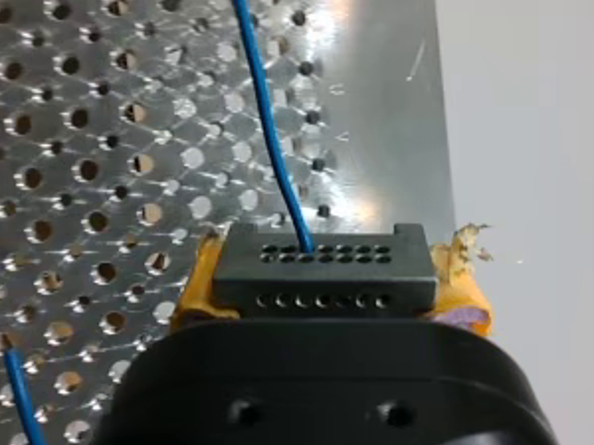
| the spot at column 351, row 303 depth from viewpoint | 117 mm |
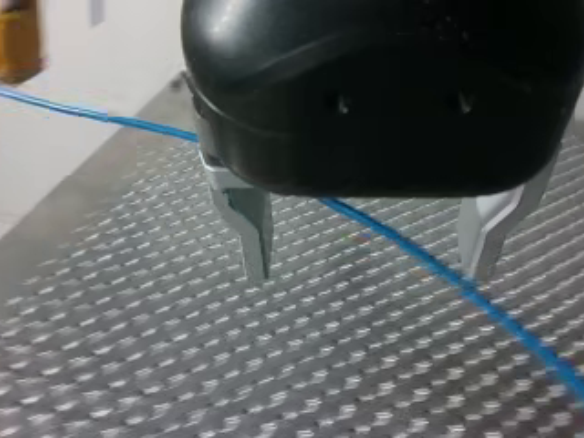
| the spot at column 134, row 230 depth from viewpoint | 435 mm |
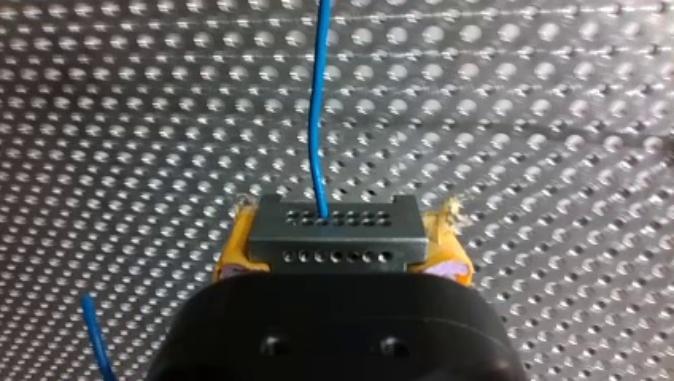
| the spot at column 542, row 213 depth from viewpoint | 300 mm |
